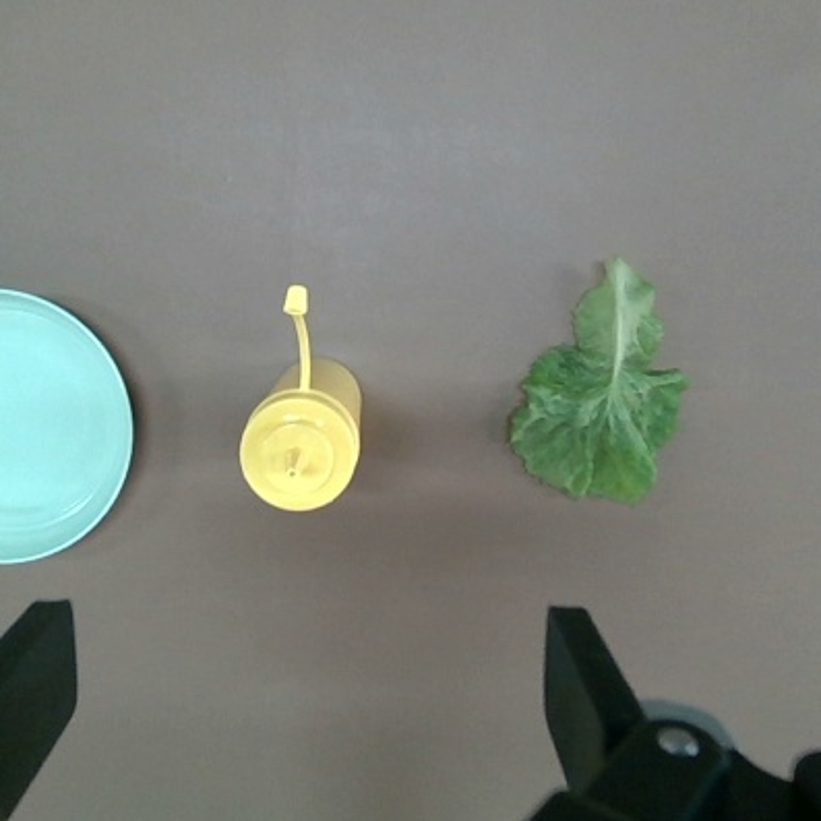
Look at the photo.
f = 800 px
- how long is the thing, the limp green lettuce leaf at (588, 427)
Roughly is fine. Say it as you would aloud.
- One hundred sixty-two millimetres.
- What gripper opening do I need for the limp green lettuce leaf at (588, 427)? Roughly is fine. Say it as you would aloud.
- One hundred five millimetres.
